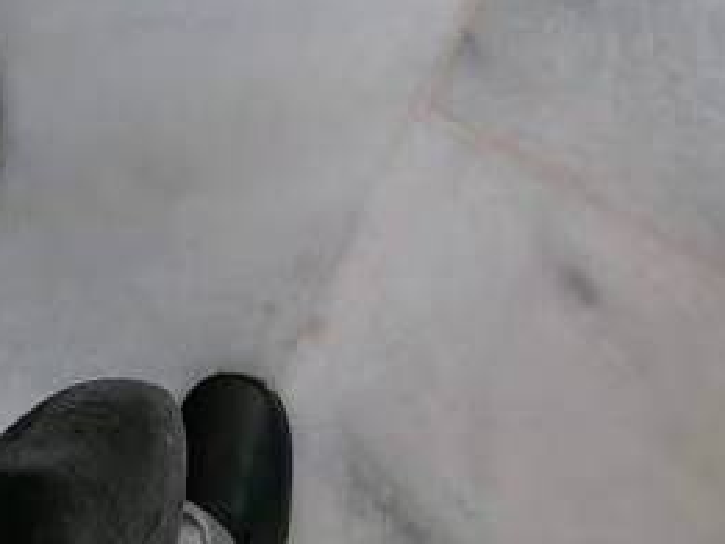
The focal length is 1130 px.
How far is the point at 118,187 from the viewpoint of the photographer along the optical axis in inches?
27.43

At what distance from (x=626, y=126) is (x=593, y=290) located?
0.103 metres

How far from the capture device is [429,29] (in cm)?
70.0

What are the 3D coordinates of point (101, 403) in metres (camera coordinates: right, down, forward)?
(-0.022, 0.011, 0.093)

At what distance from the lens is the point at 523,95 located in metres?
0.699

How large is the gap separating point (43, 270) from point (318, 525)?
0.230 meters

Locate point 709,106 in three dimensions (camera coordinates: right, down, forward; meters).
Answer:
(0.213, -0.102, 0.698)

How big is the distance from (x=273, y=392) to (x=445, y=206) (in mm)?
155

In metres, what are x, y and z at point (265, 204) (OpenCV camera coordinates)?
(-0.060, -0.041, 0.695)

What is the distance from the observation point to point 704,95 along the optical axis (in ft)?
2.290

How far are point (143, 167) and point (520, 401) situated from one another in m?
0.273

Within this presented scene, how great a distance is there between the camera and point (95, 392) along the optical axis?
9.6cm

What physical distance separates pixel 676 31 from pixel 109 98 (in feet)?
1.149

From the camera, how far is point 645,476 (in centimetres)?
69.1

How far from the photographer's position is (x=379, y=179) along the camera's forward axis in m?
0.698

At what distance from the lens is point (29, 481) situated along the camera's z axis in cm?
7.4

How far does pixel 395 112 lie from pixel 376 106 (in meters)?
0.012

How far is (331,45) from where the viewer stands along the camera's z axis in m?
0.700
